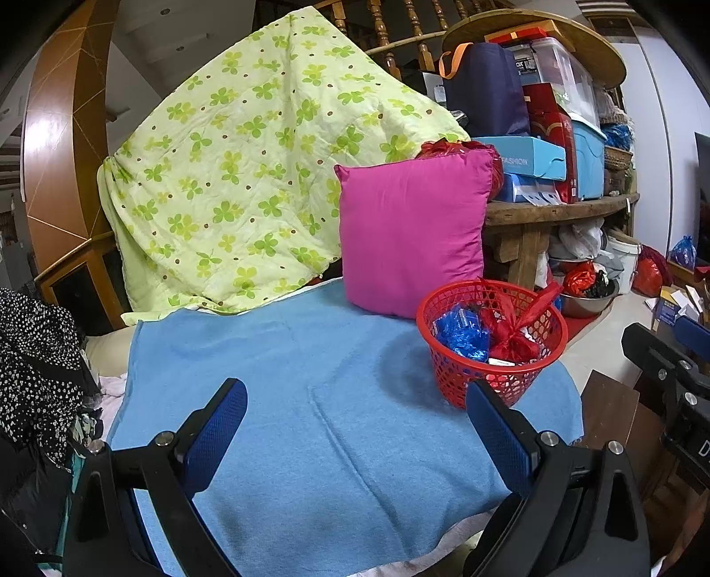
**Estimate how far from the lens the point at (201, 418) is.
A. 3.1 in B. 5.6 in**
A

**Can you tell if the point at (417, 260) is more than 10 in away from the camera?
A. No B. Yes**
B

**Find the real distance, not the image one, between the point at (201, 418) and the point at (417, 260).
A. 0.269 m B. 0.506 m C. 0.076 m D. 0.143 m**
B

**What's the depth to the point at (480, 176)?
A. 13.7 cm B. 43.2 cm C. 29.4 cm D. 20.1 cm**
B

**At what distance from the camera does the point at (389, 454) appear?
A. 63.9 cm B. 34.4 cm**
B

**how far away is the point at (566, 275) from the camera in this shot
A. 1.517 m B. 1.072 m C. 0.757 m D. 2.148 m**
B

